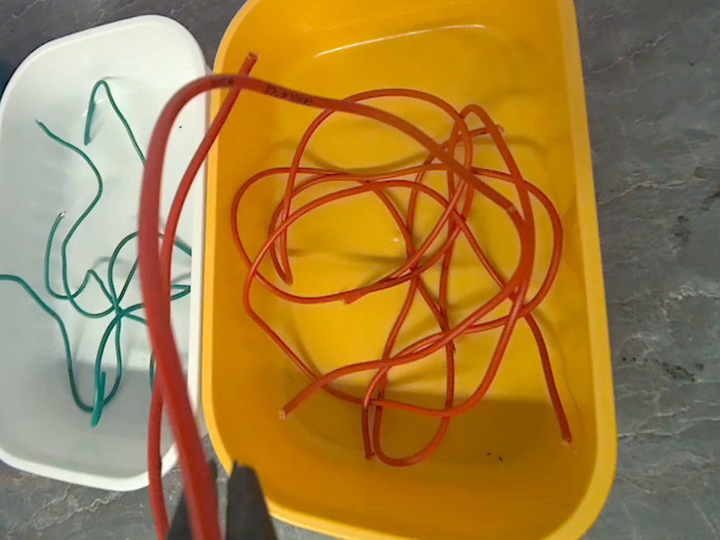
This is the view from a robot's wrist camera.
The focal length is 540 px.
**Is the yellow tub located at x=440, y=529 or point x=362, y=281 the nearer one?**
The yellow tub located at x=440, y=529

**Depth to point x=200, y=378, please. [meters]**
Roughly 0.263 meters

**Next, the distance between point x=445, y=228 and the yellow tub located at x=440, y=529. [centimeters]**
Roughly 12.9 centimeters

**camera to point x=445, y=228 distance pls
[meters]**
Roughly 0.301 meters

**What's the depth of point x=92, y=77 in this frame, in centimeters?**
Roughly 33.1 centimeters

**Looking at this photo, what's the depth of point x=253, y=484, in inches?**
Roughly 3.6 inches

